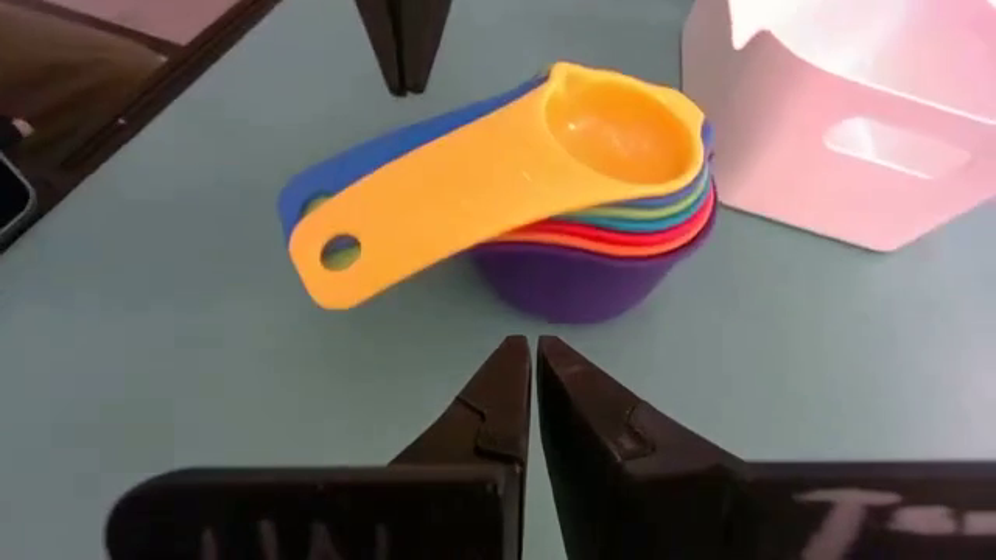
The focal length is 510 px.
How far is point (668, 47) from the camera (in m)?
0.34
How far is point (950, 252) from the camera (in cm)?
27.2
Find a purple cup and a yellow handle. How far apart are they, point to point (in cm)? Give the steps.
Purple cup: at (571, 287), depth ≈ 17.0 cm
Yellow handle: at (589, 145), depth ≈ 16.9 cm
Difference in the image plane ≈ 4.7 cm
Depth difference = 17.0 - 16.9 = 0.1 cm
Total distance = sqrt(difference in the image plane^2 + depth difference^2) = sqrt(4.7^2 + 0.1^2) = 4.7 cm
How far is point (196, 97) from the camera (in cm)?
23.0
